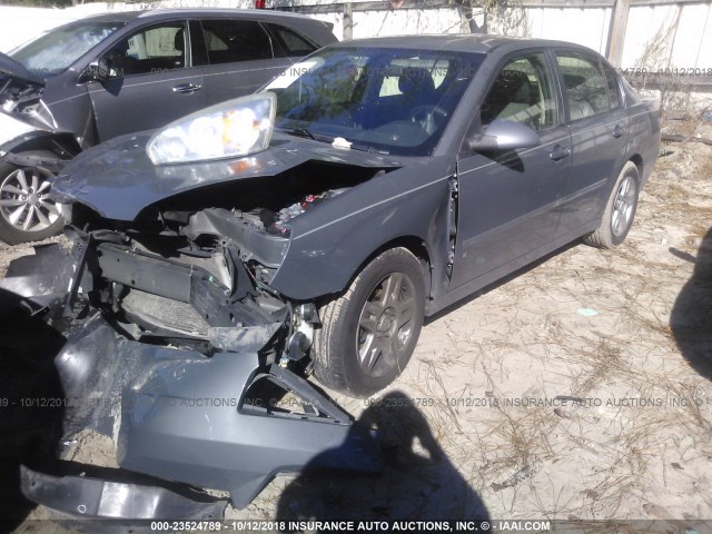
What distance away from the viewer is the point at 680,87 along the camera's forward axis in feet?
29.1

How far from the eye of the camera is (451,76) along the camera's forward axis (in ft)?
12.7

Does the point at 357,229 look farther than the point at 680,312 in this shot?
No

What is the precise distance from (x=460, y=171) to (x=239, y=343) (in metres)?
1.56

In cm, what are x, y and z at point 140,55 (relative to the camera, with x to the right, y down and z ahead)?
(-199, -196, 610)

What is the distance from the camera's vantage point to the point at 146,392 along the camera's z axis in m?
2.74

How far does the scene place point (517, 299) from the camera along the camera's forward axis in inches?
188

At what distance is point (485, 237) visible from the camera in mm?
3861

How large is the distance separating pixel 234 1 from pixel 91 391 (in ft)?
39.9

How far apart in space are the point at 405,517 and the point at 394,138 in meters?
1.99

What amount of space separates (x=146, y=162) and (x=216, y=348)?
1009mm

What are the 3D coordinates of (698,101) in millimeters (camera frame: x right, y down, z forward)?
(4620, -2231, 8898)

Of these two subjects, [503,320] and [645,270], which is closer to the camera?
[503,320]

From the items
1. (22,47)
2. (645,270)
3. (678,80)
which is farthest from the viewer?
(678,80)

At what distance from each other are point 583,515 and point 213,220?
2.09m

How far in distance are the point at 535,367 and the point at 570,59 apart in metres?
2.25

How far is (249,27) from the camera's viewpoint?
6.96 metres

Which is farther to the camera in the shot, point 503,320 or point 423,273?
point 503,320

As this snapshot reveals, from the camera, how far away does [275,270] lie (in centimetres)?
281

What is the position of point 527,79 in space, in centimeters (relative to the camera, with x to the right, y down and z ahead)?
(109, -119, 419)

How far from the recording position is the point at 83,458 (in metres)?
3.05

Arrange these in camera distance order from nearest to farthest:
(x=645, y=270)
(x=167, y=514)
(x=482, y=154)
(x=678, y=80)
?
(x=167, y=514) < (x=482, y=154) < (x=645, y=270) < (x=678, y=80)

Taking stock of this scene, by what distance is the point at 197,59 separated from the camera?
647cm
